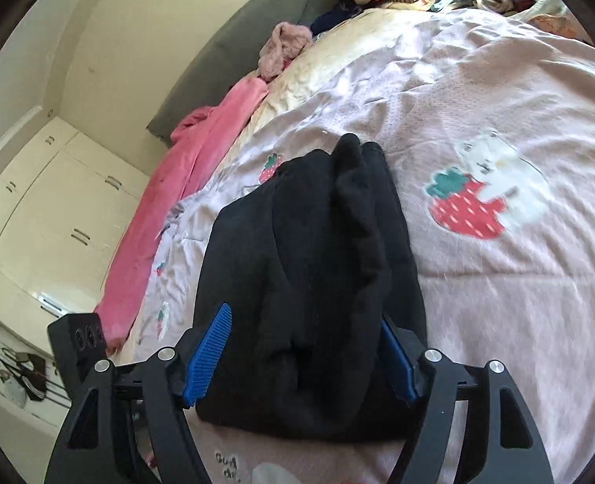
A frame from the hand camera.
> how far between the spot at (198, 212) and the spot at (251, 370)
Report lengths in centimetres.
46.1
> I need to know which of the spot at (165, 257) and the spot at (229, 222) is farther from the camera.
spot at (165, 257)
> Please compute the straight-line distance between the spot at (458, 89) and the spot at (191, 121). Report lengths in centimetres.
151.8
